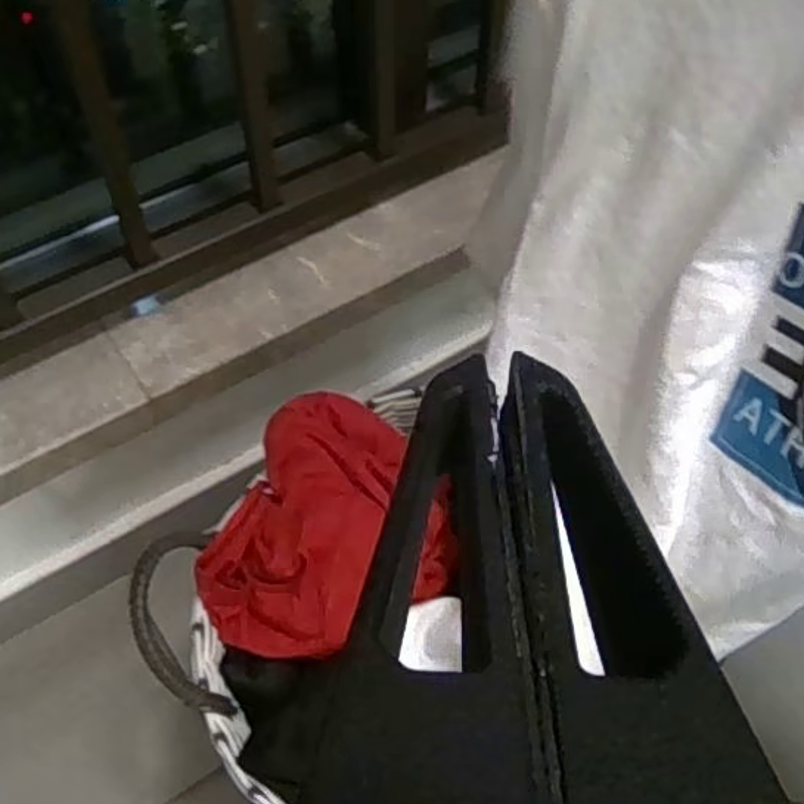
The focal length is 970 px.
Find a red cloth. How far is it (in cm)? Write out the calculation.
Position in the image: (282, 567)
Edge pixels: (255, 652), (336, 395)
Size in pixels = √((336 - 255)² + (652 - 395)²) = 269 px
True size ≈ 19.8 cm
Distance from the camera = focal length × true size / size in pixels = 970 × 19.8 / 269 = 71.4 cm
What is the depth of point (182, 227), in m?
1.008
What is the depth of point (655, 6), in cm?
46.6
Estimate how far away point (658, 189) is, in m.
0.533
